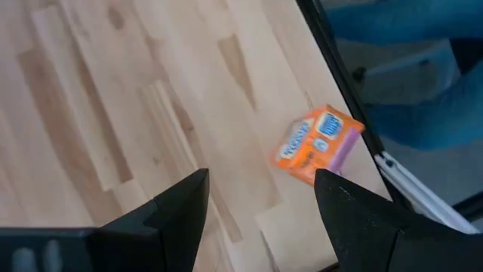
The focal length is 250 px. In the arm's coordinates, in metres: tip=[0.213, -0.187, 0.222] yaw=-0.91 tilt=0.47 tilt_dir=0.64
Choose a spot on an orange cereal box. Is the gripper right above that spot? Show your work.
Orange cereal box: pixel (322, 134)
Going straight down, the gripper lands at: (249, 171)
Error right in the image ≈ 0.064 m
Error up in the image ≈ 0.035 m
Image right, in the arm's axes = (cos(yaw), sin(yaw)) = (cos(-0.91), sin(-0.91)) = (0.614, -0.790)
Image up, in the arm's axes = (-sin(yaw), cos(yaw)) = (0.790, 0.614)
Move = error right × image right + error up × image up = 0.064 × (0.614, -0.790) + 0.035 × (0.790, 0.614) = (0.067, -0.029) m
New position = tip + move = (0.213, -0.187) + (0.067, -0.029) = (0.280, -0.216) m
Distance to move = √(0.067² + (-0.029)²) = 0.073 m
Lined up (within 0.02 m)? 0.073 ≥ 0.02, so no
